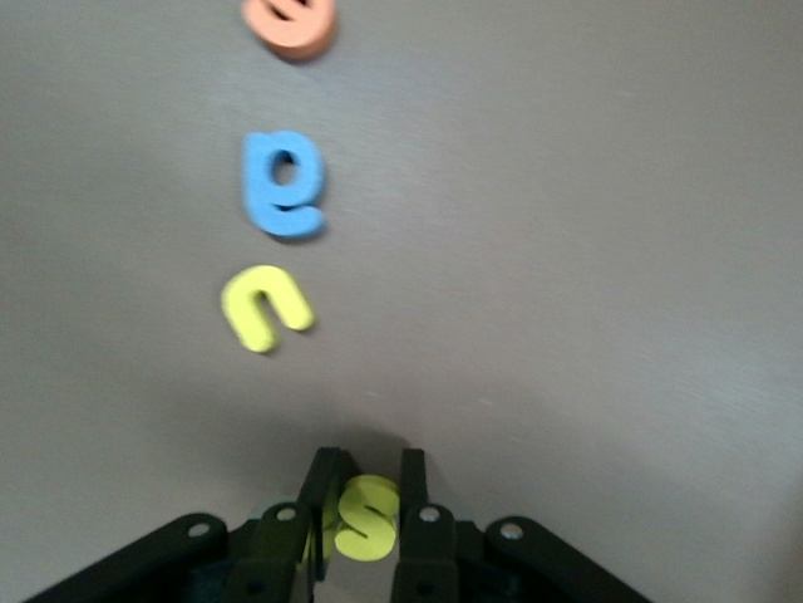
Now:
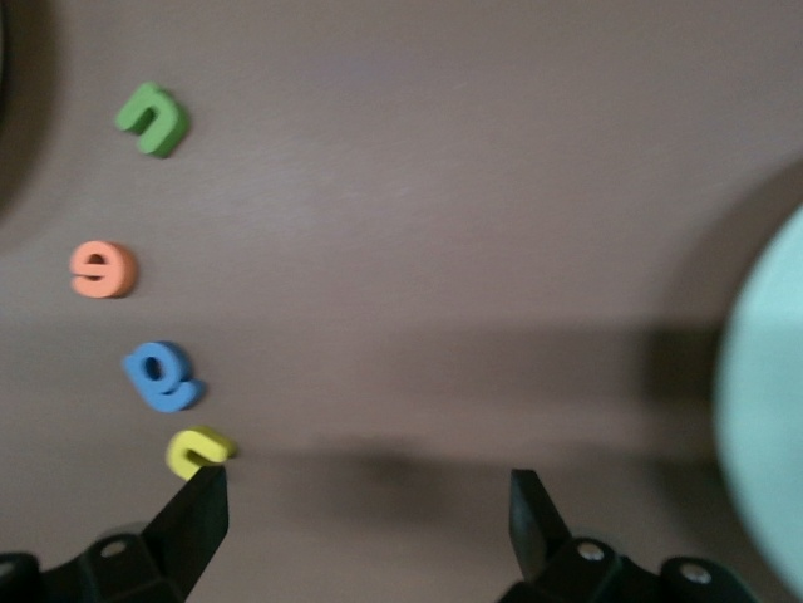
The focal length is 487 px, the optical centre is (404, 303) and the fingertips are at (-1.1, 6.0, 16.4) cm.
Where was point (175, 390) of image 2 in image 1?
[293, 209]
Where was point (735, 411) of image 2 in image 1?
out of view
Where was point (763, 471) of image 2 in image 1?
out of view
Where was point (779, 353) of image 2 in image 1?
out of view
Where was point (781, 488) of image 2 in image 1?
out of view
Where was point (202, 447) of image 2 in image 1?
[282, 300]
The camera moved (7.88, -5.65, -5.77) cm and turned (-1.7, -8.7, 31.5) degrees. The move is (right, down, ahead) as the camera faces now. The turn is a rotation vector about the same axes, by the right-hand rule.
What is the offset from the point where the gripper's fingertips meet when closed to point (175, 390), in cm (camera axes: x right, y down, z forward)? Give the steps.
In image 1: (293, 209)
Lens distortion: small
With the camera's turn undone = (293, 209) rotated by (1.7, 8.7, -31.5) degrees = (329, 248)
Shift in x = 329 - 175 = 154 px
Pixels from centre = 329 - 404 = -75 px
Depth = (focal length × move right - pixels from centre × move ahead) / shift = (487 × 7.88 - (-75) × (-5.77)) / 154 = (3837.56 - 432.75) / 154 = 3404.81 / 154 = 22.1 cm
Right of the camera = (x - centre x) × depth / focal length = (175 - 404) × 22.1 / 487 = -10.4 cm
Down from the camera = (y - centre y) × depth / focal length = (390 - 303) × 22.1 / 487 = 3.9 cm
From the fingertips = (right, down, depth) - fingertips = (-10.4, 3.9, 22.1) - (-1.1, 6.0, 16.4) = (-9.3, -2.1, 5.7) cm
Between the fingers? no
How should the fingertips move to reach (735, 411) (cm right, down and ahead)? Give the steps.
In image 1: out of view, so can't triangulate
Depth by eye ≈ 17.1 cm
Right of the camera ≈ 11.8 cm
Down from the camera ≈ 3.8 cm
From the fingertips = (right, down, depth) - fingertips = (11.8, 3.8, 17.1) - (-1.1, 6.0, 16.4) = (12.9, -2.2, 0.7) cm
Between the fingers? no
